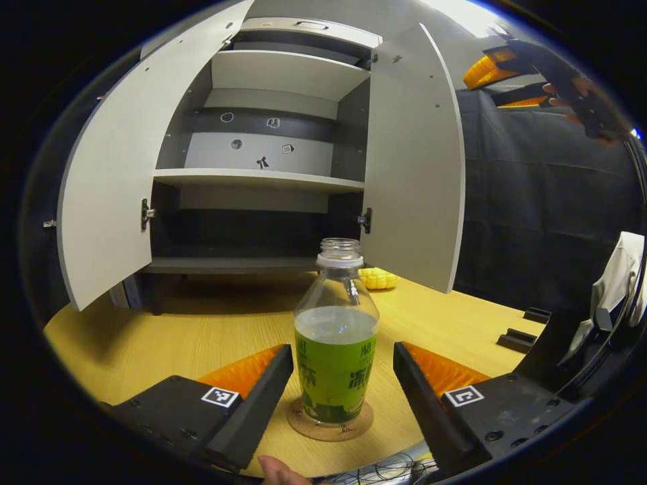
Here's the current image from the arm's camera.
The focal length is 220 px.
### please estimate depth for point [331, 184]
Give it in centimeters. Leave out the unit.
43.9

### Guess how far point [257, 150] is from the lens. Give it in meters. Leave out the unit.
0.630

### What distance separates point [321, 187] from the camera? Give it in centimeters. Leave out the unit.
49.8

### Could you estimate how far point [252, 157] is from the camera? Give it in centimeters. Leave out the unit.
63.0

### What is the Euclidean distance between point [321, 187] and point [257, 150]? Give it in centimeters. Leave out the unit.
32.0

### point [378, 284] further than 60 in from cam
No.

